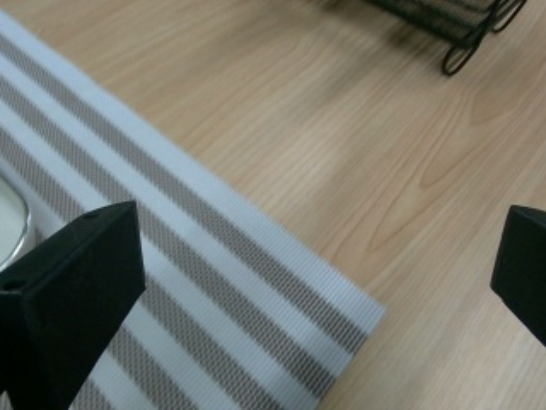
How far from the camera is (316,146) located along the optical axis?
0.702 ft

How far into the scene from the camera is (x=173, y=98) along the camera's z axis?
238mm

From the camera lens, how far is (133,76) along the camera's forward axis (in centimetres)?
25.0

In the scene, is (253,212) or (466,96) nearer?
(253,212)

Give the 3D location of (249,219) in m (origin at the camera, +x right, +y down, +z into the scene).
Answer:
(-0.012, 0.007, 0.191)

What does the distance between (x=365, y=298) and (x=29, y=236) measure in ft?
0.532

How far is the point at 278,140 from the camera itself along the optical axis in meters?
0.217

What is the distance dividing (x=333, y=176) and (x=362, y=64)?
0.312 ft

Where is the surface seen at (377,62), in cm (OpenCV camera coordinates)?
(7.1, -9.6, 24.8)

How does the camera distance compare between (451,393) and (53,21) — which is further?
(53,21)

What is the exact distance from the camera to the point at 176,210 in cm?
19.5

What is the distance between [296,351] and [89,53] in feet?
0.799

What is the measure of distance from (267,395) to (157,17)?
10.64 inches

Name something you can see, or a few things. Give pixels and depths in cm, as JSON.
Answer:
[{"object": "striped placemat", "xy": [203, 282], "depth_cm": 17.5}]

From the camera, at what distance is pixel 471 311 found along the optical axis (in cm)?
16.4

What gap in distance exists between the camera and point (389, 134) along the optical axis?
217 millimetres

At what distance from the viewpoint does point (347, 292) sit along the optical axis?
0.170 meters

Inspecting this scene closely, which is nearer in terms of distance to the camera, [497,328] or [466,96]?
[497,328]
